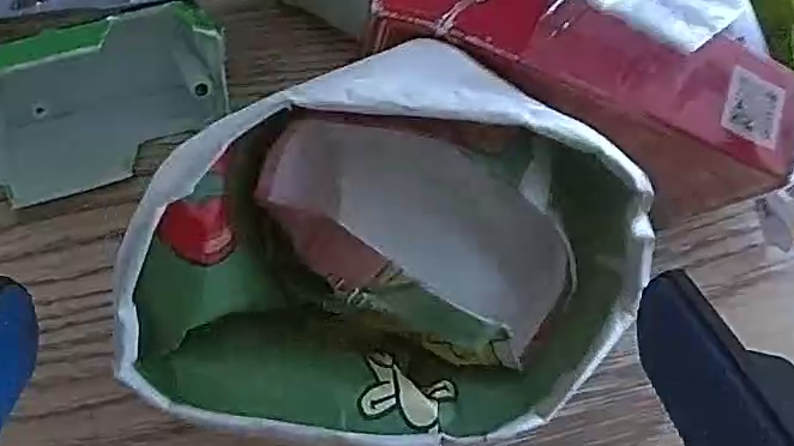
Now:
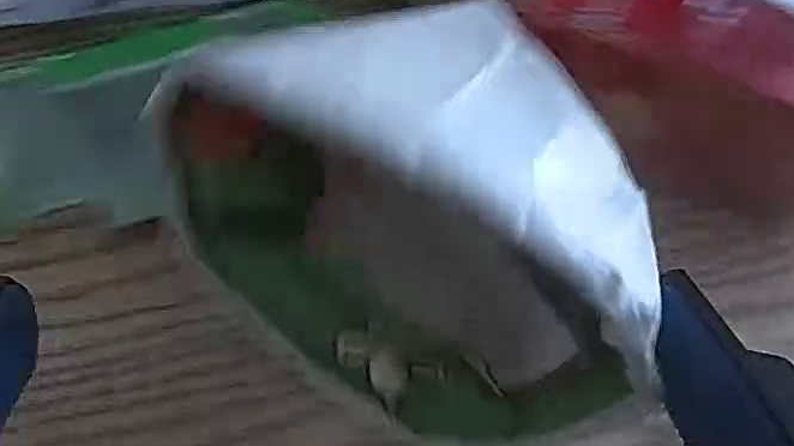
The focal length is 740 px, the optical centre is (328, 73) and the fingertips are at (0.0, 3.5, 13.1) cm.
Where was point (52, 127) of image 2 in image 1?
out of view
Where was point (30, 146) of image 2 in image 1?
out of view
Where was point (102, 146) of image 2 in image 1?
[8, 134]
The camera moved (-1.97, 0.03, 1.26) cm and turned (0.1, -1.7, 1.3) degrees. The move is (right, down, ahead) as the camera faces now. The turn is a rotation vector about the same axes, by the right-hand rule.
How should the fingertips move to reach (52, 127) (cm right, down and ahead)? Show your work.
Match in image 1: out of view, so can't triangulate
Estimated depth ≈ 13.6 cm
Right of the camera ≈ -5.4 cm
Down from the camera ≈ 1.0 cm
From the fingertips = (right, down, depth) − fingertips = (-5.4, 1.0, 13.6) − (0.0, 3.5, 13.1) = (-5.4, -2.5, 0.5) cm
Between the fingers? no
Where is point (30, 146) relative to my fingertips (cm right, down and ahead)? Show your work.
Match in image 1: out of view, so can't triangulate
Estimated depth ≈ 13.6 cm
Right of the camera ≈ -5.8 cm
Down from the camera ≈ 1.4 cm
From the fingertips = (right, down, depth) − fingertips = (-5.8, 1.4, 13.6) − (0.0, 3.5, 13.1) = (-5.8, -2.1, 0.5) cm
Between the fingers? no
